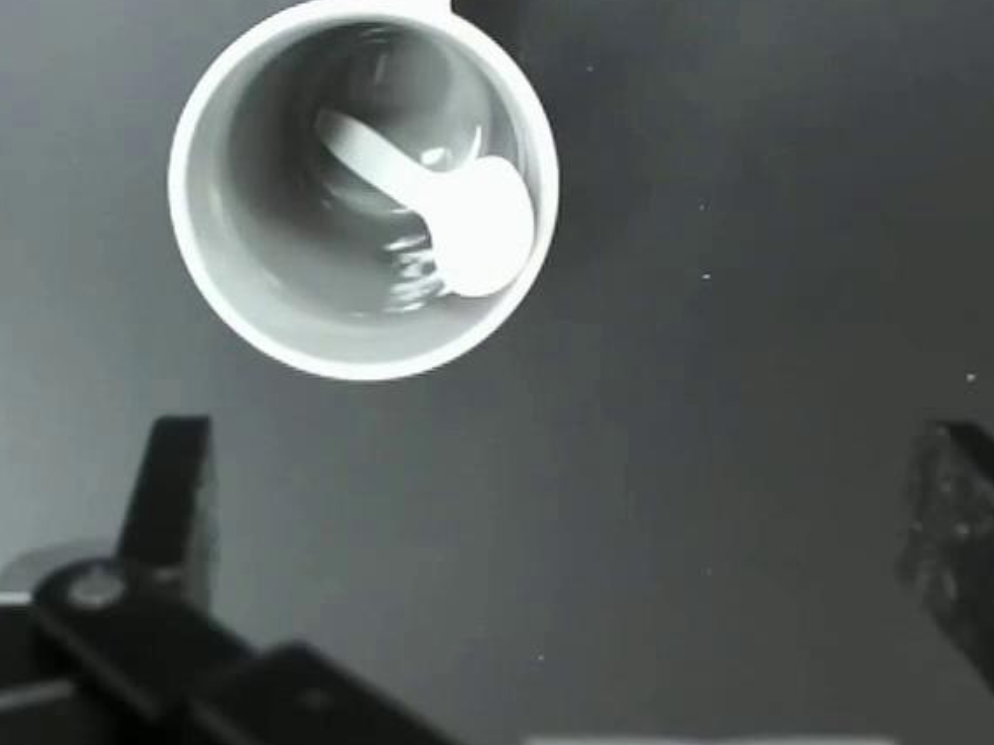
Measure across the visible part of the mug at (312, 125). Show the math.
Real size ≈ 7.8 cm
Edge pixels: (169, 162), (523, 73)
Apparent size = sqrt((523 - 169)^2 + (162 - 73)^2) = 365 px
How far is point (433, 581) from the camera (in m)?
0.448
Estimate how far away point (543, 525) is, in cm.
43.7
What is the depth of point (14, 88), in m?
0.412
